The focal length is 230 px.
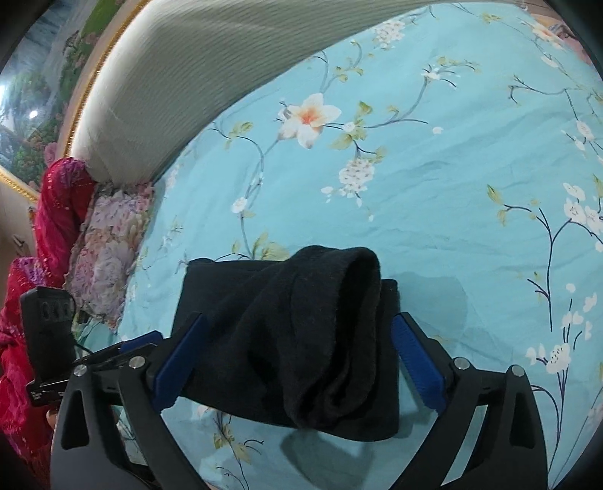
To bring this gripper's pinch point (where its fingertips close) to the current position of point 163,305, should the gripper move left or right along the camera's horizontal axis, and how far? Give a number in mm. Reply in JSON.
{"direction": "left", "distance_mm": 253}

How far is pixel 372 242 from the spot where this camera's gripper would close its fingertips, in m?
0.11

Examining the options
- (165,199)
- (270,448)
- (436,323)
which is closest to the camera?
(436,323)

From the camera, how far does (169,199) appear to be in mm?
485

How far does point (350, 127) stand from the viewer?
26.9 centimetres

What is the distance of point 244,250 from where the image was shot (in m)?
0.30

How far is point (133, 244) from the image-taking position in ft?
1.74

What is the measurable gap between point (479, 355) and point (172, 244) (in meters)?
0.50

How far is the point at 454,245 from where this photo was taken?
0.497 ft

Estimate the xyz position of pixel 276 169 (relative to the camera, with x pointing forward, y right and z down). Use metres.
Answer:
(0.321, -0.034, -0.118)

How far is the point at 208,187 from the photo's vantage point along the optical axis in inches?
15.61

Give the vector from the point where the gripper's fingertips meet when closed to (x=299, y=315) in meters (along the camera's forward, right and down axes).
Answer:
(-0.009, -0.001, -0.002)

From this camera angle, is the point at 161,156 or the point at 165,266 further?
the point at 161,156

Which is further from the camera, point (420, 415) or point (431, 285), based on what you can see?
point (431, 285)

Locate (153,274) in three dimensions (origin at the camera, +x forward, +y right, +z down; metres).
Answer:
(0.430, -0.316, 0.053)

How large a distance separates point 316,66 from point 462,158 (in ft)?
1.05

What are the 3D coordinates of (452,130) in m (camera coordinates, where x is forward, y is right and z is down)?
(0.178, 0.159, -0.125)

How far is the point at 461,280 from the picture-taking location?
0.459ft

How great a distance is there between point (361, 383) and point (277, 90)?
17.64 inches

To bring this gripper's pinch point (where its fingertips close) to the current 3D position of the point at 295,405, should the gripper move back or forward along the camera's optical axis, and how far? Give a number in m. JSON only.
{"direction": "back", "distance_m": 0.025}

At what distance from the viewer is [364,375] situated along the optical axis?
0.12m

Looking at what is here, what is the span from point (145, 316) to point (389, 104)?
570 mm

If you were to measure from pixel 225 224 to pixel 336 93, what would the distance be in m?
0.27

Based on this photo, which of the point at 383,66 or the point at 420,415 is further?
the point at 383,66

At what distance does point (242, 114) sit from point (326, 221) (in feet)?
0.99

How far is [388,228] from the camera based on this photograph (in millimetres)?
197

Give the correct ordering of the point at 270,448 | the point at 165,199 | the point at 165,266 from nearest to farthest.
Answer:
the point at 270,448, the point at 165,266, the point at 165,199
